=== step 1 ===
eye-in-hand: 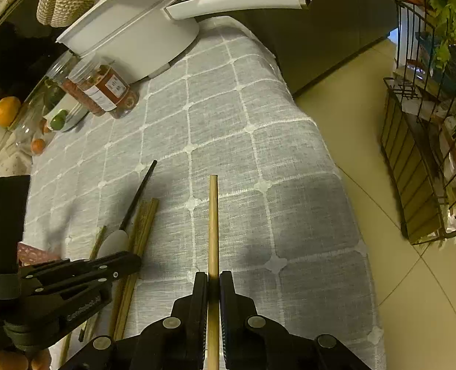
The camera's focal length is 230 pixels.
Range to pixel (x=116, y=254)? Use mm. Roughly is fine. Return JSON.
{"estimate_mm": 195}
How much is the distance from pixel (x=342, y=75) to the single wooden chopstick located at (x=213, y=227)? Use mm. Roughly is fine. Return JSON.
{"estimate_mm": 740}
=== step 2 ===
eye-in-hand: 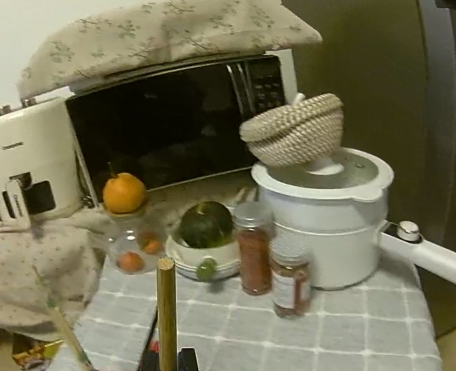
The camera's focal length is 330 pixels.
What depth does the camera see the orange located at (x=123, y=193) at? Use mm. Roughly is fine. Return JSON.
{"estimate_mm": 572}
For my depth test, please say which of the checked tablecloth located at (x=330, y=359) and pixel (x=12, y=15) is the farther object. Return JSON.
{"estimate": "pixel (x=12, y=15)"}
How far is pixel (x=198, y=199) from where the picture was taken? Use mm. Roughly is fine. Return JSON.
{"estimate_mm": 744}
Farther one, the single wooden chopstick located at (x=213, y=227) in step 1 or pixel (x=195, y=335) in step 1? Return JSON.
{"estimate": "single wooden chopstick located at (x=213, y=227) in step 1"}
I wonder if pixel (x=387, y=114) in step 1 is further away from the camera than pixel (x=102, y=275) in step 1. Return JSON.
{"estimate": true}
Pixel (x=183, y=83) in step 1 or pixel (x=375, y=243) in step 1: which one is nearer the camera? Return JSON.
{"estimate": "pixel (x=183, y=83) in step 1"}
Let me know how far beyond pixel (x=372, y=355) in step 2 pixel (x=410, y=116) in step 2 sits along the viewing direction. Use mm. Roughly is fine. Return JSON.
{"estimate_mm": 196}
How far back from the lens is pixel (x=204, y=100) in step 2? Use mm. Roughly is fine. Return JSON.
{"estimate_mm": 660}
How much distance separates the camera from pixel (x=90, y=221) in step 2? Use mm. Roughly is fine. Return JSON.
{"estimate_mm": 707}
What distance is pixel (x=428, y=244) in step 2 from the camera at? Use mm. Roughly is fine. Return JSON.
{"estimate_mm": 428}
